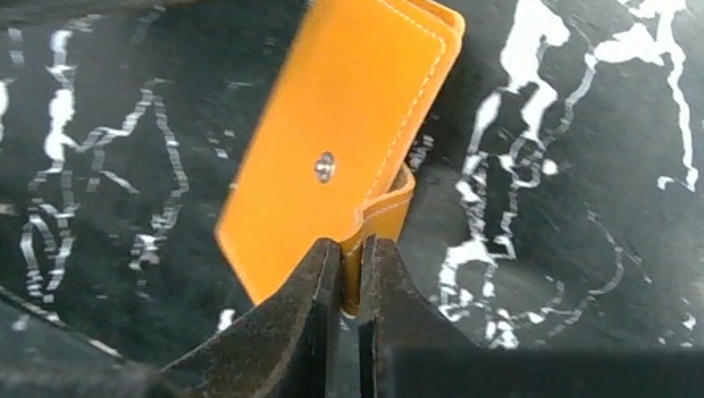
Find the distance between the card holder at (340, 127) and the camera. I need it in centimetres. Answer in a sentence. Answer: From the viewpoint of this photo, the card holder at (340, 127) is 19.3cm away.
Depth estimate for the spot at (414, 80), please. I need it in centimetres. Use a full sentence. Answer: The distance between the camera and the spot at (414, 80) comes out to 17.0cm.
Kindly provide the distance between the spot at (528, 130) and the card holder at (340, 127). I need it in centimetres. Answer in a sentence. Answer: Between the spot at (528, 130) and the card holder at (340, 127), the distance is 6.6cm.
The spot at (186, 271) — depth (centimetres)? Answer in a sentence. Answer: Judging by eye, the spot at (186, 271) is 27.5cm from the camera.
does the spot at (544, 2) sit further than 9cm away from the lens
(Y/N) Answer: Y
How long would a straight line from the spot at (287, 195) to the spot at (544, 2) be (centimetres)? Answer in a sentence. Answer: The estimated distance from the spot at (544, 2) to the spot at (287, 195) is 10.0cm.
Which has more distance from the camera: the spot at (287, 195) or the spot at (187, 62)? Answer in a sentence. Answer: Seen from the camera, of the spot at (187, 62) and the spot at (287, 195) the further one is the spot at (187, 62).
